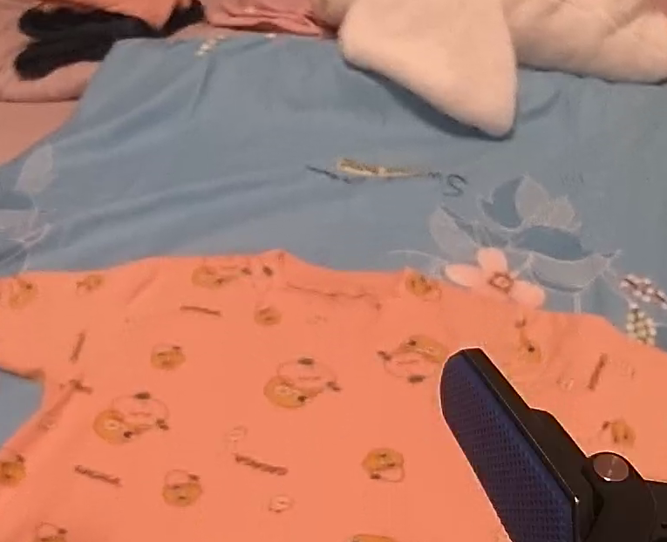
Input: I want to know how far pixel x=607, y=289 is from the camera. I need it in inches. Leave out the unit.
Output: 16.6
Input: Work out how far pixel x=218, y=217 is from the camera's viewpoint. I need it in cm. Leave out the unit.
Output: 52.4
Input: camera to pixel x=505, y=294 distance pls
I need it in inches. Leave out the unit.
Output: 16.9
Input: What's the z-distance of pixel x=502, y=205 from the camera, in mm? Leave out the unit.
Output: 529
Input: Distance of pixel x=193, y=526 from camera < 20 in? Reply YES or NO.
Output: YES
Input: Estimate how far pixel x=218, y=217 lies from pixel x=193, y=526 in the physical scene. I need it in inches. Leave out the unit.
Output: 12.6
